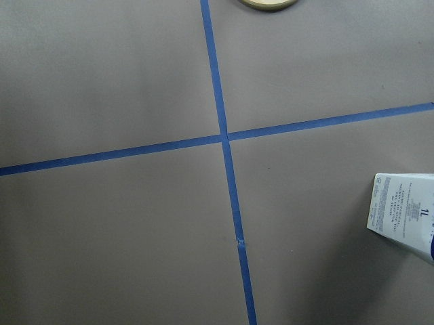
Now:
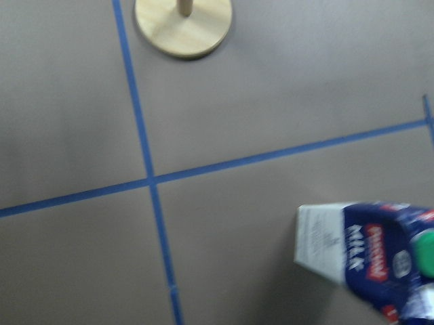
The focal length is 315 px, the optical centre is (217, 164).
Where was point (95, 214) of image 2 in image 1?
[169, 167]
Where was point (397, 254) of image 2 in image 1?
out of view
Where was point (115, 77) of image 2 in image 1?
[193, 28]
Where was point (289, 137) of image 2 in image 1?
[372, 100]
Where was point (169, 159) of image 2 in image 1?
[244, 116]
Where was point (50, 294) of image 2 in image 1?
[126, 238]
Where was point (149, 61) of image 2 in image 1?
[228, 11]
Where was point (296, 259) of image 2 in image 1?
[367, 227]
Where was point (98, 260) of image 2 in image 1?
[171, 210]
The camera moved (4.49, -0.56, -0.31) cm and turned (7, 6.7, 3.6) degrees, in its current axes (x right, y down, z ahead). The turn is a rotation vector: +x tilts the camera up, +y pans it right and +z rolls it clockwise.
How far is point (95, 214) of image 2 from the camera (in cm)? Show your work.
Match in image 1: (169, 167)
Lens distortion: small
With the camera's turn undone = (169, 167) rotated by (-7, -6.7, -3.6) degrees = (131, 211)
Parallax in x = 131 - 95 = 36 px
Pixels from centre = 131 - 217 = -86 px
Depth = (focal length × move right - pixels from centre × move ahead) / parallax = (315 × 4.49 - (-86) × (-0.31)) / 36 = (1414.35 - 26.66) / 36 = 1387.69 / 36 = 38.5 cm
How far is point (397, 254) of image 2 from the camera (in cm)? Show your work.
Match in image 1: out of view, so can't triangulate
Estimated depth ≈ 24.6 cm
